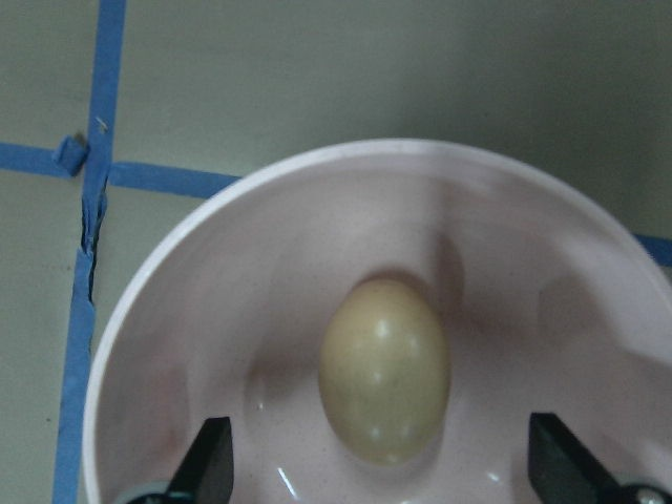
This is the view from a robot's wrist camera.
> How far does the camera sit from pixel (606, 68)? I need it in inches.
6.8 in.
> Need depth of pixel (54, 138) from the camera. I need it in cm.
It's roughly 18.0 cm from the lens.
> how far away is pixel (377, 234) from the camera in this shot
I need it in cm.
16.5 cm from the camera.
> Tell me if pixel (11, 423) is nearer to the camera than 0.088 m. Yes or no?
No
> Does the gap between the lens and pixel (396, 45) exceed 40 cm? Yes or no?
No
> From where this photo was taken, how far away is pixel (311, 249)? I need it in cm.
The depth is 16.5 cm.
